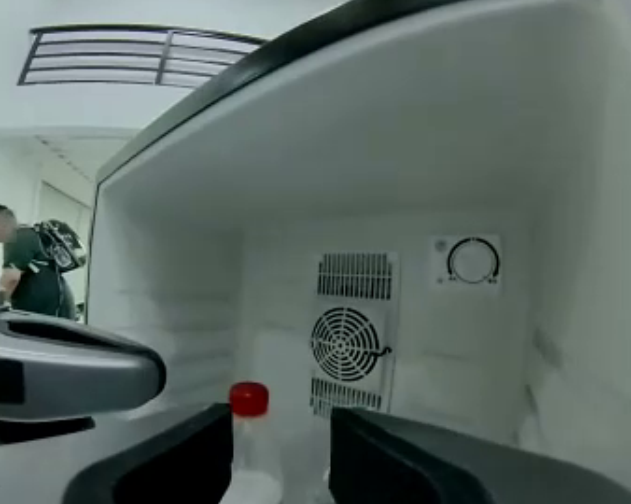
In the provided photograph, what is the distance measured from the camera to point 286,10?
2.906 m

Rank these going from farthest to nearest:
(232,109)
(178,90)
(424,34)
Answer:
(178,90), (232,109), (424,34)

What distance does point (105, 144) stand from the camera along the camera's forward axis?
2755mm

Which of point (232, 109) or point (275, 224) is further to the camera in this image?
point (275, 224)

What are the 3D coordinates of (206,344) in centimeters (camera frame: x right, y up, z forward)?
(-13.9, -11.9, 33.4)

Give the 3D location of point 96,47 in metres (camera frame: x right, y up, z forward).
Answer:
(-2.174, 2.181, 2.079)

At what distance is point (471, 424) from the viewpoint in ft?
0.700

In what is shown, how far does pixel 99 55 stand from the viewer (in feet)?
6.881

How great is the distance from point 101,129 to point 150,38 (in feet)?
3.950

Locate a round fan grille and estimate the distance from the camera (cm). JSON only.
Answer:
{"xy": [351, 346], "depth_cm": 27.7}

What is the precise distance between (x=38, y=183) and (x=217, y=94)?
427.9 centimetres

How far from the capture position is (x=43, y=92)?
174.9 cm

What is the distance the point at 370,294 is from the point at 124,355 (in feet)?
0.743

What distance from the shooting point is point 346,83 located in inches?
4.01

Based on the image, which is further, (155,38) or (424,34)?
(155,38)

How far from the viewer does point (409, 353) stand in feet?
0.835

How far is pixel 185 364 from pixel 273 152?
27.8 centimetres

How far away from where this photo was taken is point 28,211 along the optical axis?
2.441m
